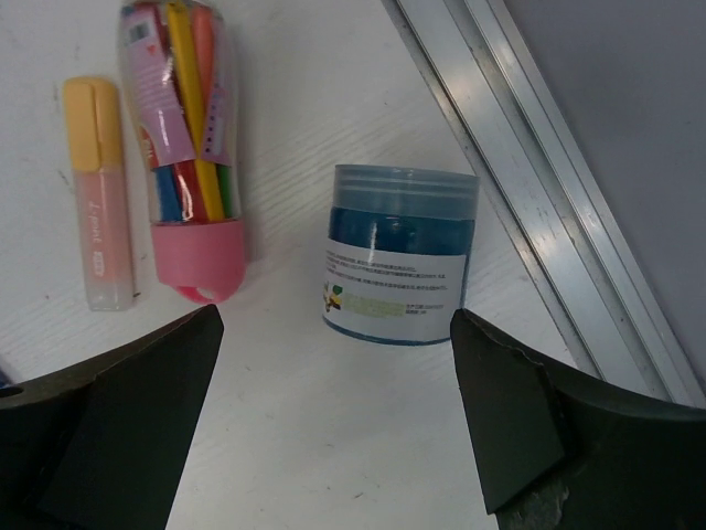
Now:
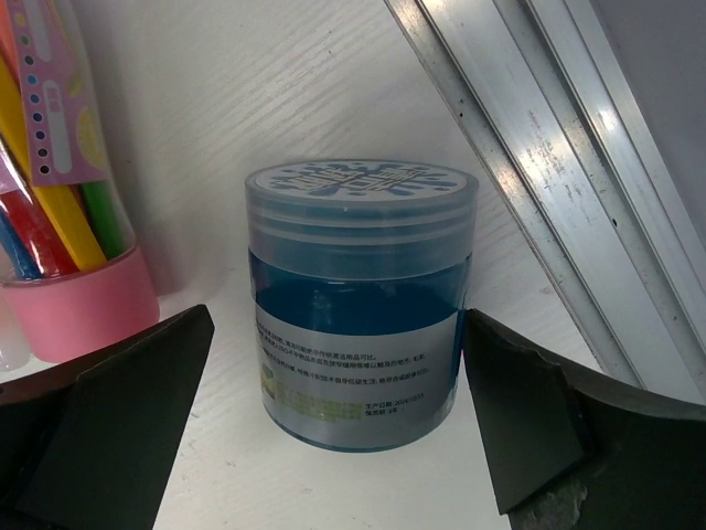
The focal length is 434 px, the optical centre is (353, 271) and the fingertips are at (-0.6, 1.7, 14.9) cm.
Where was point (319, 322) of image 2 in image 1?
[378, 243]
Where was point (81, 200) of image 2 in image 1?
[217, 175]
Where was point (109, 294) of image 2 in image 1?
[223, 242]
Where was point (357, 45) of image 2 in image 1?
[404, 101]
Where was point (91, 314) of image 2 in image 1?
[209, 252]
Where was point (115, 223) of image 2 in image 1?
[232, 196]
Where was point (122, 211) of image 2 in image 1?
[236, 191]
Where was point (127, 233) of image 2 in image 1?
[237, 205]
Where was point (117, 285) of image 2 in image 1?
[228, 237]
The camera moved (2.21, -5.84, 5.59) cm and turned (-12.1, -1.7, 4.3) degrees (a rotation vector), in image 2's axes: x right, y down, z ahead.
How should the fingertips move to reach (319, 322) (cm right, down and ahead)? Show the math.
In image 1: (378, 243)
Lens distortion: small
Corrected for the turn = (378, 243) rotated by (12.1, 1.7, -4.3) degrees = (386, 146)
Parallax in y = 146 − 322 = -176 px
Pixels from centre = 146 − 271 = -125 px
Depth = (focal length × move down − pixels from centre × move ahead) / parallax = (434 × (-5.84) − (-125) × 5.59) / (-176) = (-2534.56 − (-698.75)) / (-176) = -1835.81 / (-176) = 10.4 cm
Right of the camera = (x − centre x) × depth / focal length = (319 − 353) × 10.4 / 434 = -0.8 cm
Down from the camera = (y − centre y) × depth / focal length = (322 − 271) × 10.4 / 434 = 1.2 cm
From the fingertips = (right, down, depth) − fingertips = (-0.8, 1.2, 10.4) − (-0.6, 1.7, 14.9) = (-0.2, -0.5, -4.5) cm
Between the fingers? no
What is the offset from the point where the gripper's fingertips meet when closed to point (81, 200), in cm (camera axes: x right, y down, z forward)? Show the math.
In image 1: (217, 175)
Lens distortion: small
Corrected for the turn = (217, 175) rotated by (12.1, 1.7, -4.3) degrees = (211, 85)
Parallax in x = 211 − 81 = 130 px
Pixels from centre = 211 − 353 = -142 px
Depth = (focal length × move right − pixels from centre × move ahead) / parallax = (434 × 2.21 − (-142) × 5.59) / 130 = (959.14 − (-793.78)) / 130 = 1752.92 / 130 = 13.5 cm
Right of the camera = (x − centre x) × depth / focal length = (81 − 353) × 13.5 / 434 = -8.5 cm
Down from the camera = (y − centre y) × depth / focal length = (200 − 271) × 13.5 / 434 = -2.2 cm
From the fingertips = (right, down, depth) − fingertips = (-8.5, -2.2, 13.5) − (-0.6, 1.7, 14.9) = (-7.9, -3.9, -1.4) cm
Between the fingers? no
